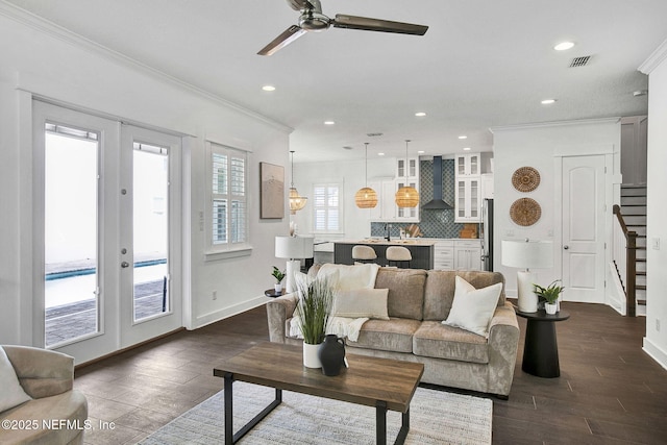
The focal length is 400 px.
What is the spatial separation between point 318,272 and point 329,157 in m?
6.40

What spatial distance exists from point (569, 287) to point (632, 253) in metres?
1.09

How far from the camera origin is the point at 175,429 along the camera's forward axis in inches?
97.7

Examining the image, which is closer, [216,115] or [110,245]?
[110,245]

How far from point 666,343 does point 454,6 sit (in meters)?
3.48

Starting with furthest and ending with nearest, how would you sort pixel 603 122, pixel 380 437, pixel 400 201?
1. pixel 400 201
2. pixel 603 122
3. pixel 380 437

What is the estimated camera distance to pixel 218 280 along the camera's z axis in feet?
17.0

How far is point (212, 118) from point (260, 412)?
363cm

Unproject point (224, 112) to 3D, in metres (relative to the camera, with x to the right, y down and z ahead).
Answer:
(-1.43, -1.45, 5.23)

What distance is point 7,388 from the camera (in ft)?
6.02

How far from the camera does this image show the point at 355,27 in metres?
2.24

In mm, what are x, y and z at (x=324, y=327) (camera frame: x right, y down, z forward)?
(-51, 611, 2311)

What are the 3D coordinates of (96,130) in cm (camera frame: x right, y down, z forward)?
(-218, -84, 366)

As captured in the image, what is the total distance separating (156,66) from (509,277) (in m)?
6.01

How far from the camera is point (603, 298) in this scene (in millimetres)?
6148

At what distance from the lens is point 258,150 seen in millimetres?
5969

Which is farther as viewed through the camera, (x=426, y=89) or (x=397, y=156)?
(x=397, y=156)

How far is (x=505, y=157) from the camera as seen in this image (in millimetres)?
6586

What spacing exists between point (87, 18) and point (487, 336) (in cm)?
387

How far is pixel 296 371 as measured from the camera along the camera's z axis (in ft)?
7.54

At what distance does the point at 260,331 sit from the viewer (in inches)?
185

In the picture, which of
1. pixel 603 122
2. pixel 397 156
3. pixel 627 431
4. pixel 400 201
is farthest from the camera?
pixel 397 156

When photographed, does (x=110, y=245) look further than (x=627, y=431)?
Yes
